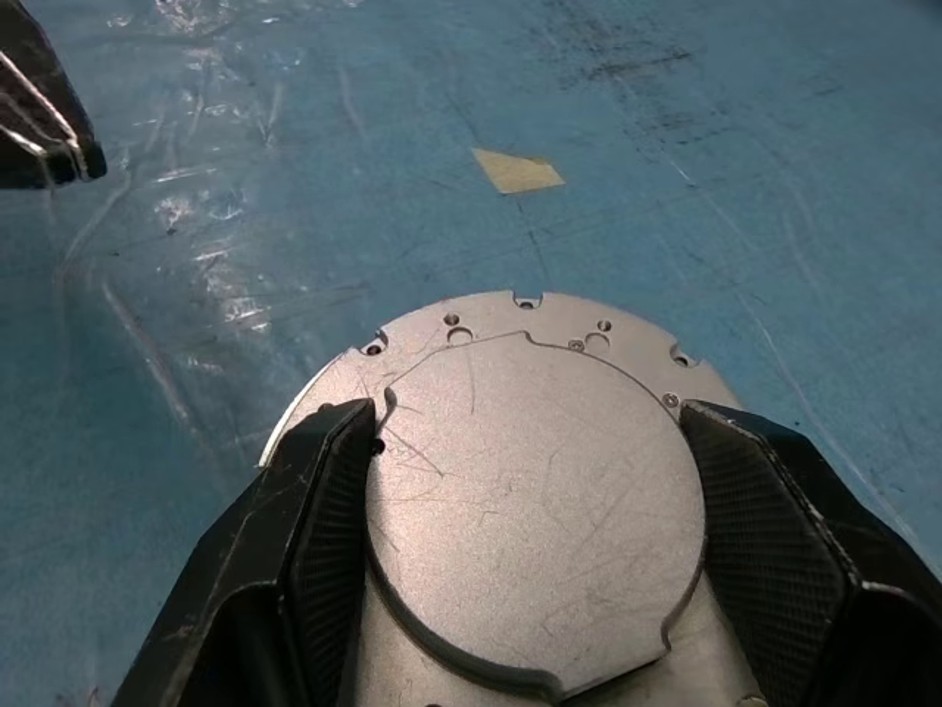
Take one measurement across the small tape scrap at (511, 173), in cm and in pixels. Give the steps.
Actual size ≈ 2.9 cm
Edges: (483, 169), (564, 183)
Apparent size = √((564 - 483)² + (183 - 169)²) = 82 px
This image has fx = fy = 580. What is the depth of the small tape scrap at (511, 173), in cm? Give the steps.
Distance = focal length · actual size / apparent size = 580 · 2.9 / 82 = 20.5 cm
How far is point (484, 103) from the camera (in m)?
0.228
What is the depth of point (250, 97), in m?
0.223
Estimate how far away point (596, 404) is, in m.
0.098
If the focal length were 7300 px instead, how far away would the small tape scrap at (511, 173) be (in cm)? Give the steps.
Distance = focal length · actual size / apparent size = 7300 · 2.9 / 82 = 258.2 cm
